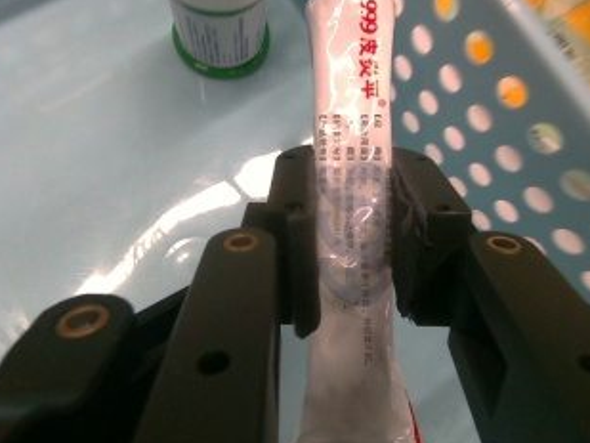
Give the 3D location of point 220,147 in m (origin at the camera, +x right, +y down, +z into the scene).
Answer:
(-0.029, -0.029, 0.166)

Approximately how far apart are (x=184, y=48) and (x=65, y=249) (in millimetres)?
89

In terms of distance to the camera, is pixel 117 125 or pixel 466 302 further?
pixel 117 125

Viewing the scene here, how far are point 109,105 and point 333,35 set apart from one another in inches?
4.48

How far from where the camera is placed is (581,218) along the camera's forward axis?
0.353 feet

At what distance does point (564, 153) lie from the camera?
4.00 inches

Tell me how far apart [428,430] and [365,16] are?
0.145m

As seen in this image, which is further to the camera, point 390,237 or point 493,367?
point 390,237

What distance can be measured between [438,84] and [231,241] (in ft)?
0.294

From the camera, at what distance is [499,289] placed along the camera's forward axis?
0.063m

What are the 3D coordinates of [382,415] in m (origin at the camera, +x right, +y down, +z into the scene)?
(0.019, 0.043, 0.089)

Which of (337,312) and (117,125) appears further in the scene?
(117,125)

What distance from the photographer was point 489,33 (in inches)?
4.00

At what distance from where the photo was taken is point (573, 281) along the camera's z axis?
123mm

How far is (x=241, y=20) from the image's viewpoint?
13.9cm

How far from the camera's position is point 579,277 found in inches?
4.73

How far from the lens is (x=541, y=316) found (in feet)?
0.191

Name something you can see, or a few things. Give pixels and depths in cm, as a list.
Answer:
- blue basket (62, 165): 16.1 cm
